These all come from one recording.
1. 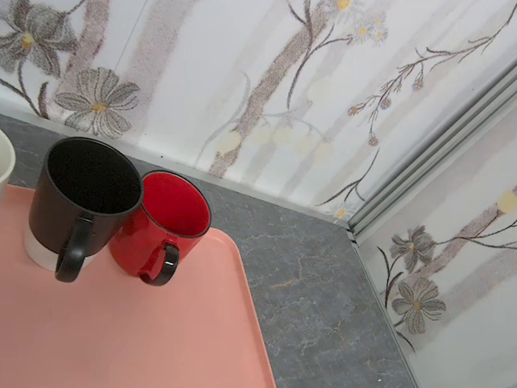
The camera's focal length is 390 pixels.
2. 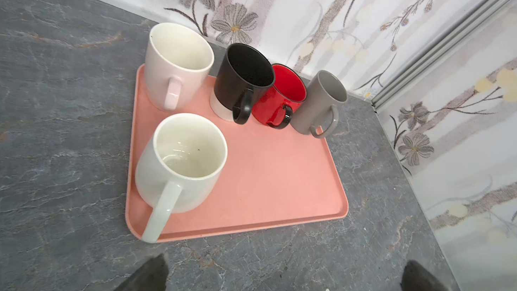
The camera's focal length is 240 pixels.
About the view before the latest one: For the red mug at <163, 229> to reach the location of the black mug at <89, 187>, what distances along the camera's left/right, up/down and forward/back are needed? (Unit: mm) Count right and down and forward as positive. -77, -39, +8
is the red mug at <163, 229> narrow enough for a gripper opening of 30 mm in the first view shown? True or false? False.
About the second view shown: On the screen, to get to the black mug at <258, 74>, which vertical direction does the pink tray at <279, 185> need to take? up
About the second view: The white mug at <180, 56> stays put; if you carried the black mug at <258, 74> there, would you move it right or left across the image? left
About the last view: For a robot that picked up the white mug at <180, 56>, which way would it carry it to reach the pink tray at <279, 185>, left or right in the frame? right
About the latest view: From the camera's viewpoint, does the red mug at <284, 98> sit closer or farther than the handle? farther
